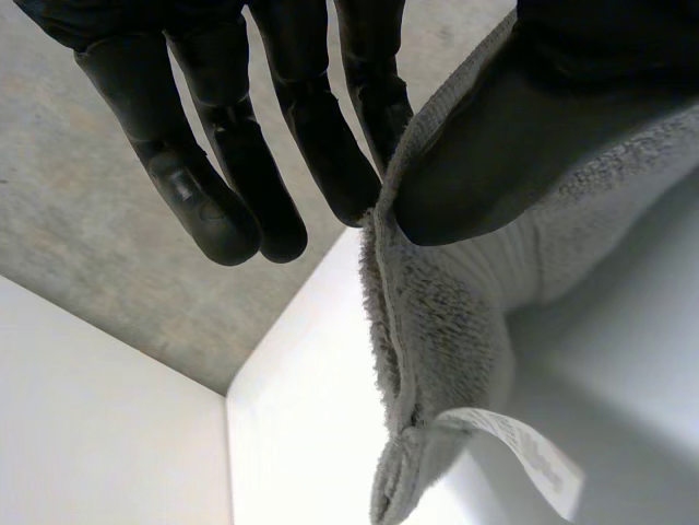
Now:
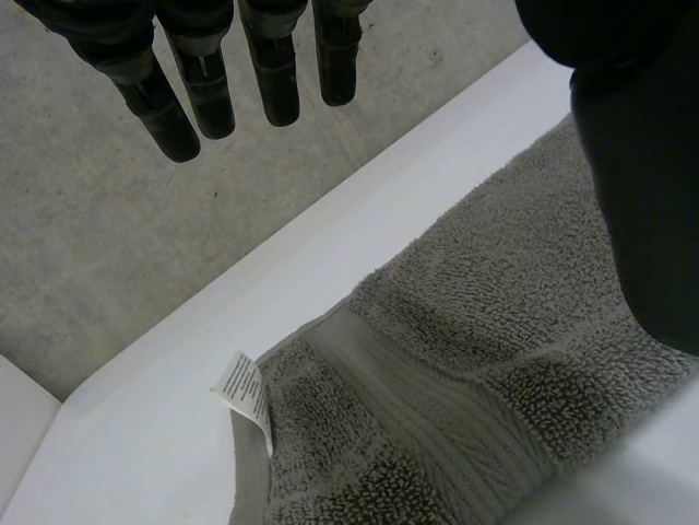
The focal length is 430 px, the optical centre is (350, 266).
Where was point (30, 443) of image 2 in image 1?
[220, 426]
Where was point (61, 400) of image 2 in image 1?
[224, 395]
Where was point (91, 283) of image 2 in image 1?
[220, 303]
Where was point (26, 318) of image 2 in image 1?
[183, 340]
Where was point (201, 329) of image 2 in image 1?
[321, 317]
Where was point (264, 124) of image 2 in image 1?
hidden
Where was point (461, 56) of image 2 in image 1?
[467, 26]
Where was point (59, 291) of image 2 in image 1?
[200, 314]
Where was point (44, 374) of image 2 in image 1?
[205, 378]
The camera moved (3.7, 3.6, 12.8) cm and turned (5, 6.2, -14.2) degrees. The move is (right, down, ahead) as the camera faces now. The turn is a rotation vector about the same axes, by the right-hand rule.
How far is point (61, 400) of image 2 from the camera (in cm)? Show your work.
Same point in image 1: (224, 395)
Lens distortion: small
Corrected for the turn = (224, 395) rotated by (-5, -6.2, 14.2) degrees = (132, 399)
Disparity in x = 132 - 61 = 71 px
Pixels from centre = 132 - 350 = -218 px
Depth = (focal length * move right - pixels from centre * move ahead) / disparity = (430 * 3.7 - (-218) * 12.8) / 71 = (1591 - (-2790.4)) / 71 = 4381.4 / 71 = 61.7 cm
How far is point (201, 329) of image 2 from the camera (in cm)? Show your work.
Same point in image 1: (321, 317)
Lens distortion: small
Corrected for the turn = (321, 317) rotated by (-5, -6.2, 14.2) degrees = (257, 341)
Disparity in x = 257 - 201 = 56 px
Pixels from centre = 257 - 350 = -93 px
Depth = (focal length * move right - pixels from centre * move ahead) / disparity = (430 * 3.7 - (-93) * 12.8) / 56 = (1591 - (-1190.4)) / 56 = 2781.4 / 56 = 49.7 cm
